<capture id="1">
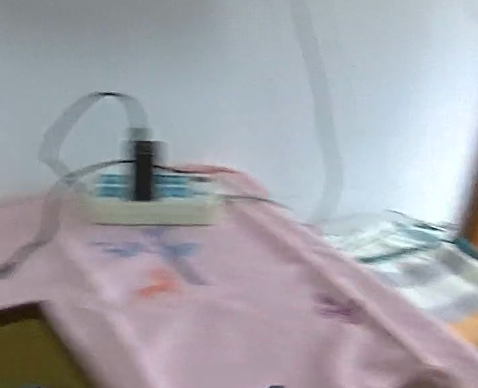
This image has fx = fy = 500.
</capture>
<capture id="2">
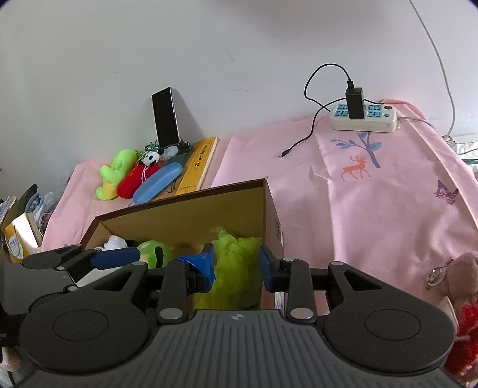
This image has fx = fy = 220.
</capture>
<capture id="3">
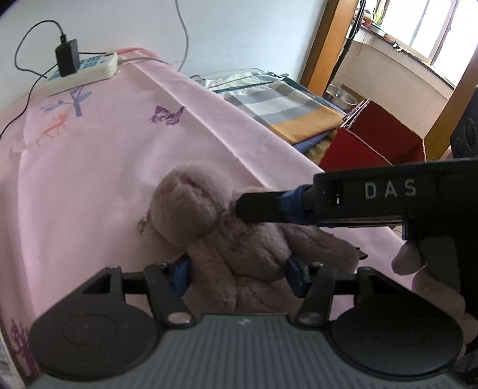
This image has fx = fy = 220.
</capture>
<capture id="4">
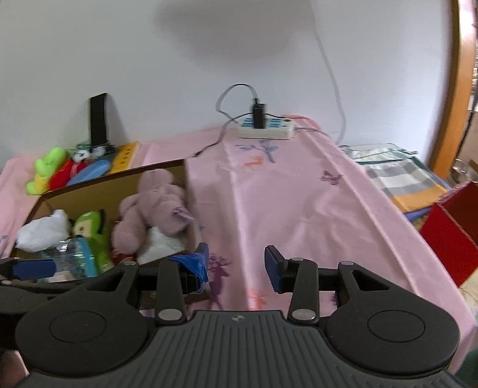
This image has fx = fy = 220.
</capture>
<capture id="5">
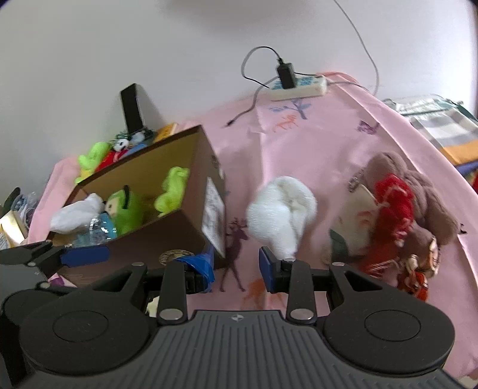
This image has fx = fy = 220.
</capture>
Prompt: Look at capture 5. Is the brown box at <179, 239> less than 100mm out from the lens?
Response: no

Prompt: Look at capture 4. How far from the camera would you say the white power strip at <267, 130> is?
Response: roughly 623mm

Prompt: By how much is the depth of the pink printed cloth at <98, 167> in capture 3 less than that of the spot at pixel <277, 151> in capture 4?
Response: 385mm

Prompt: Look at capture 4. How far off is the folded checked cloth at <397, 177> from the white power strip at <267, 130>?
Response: roughly 449mm

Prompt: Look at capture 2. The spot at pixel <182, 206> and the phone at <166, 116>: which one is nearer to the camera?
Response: the spot at pixel <182, 206>

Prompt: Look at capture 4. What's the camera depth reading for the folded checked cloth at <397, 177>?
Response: roughly 602mm

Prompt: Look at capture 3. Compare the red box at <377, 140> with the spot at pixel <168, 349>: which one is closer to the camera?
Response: the spot at pixel <168, 349>

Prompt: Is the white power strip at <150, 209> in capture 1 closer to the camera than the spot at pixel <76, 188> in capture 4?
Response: no

